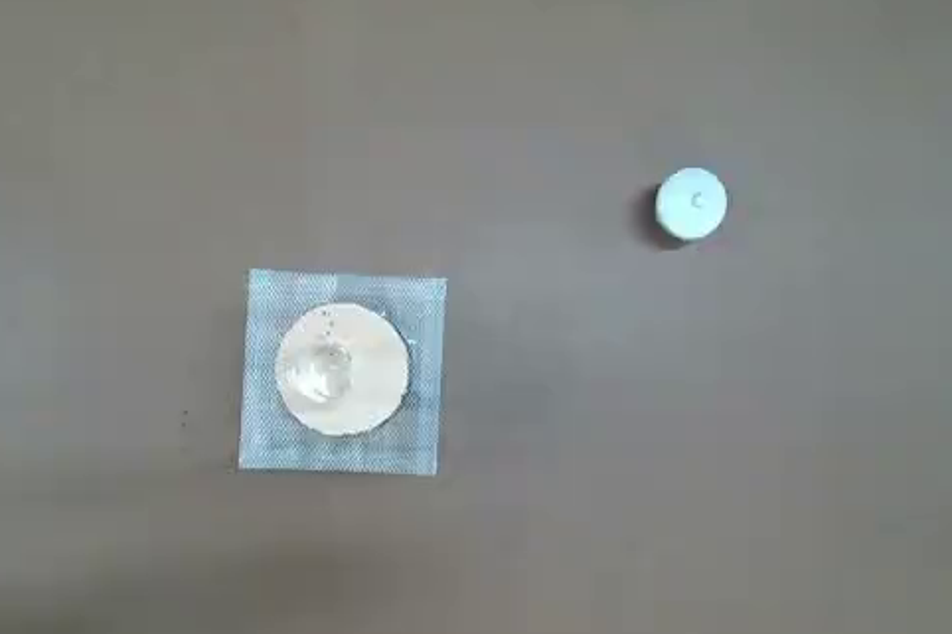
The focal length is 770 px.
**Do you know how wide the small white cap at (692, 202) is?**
~5.2 cm

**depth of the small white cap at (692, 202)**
~56.2 cm

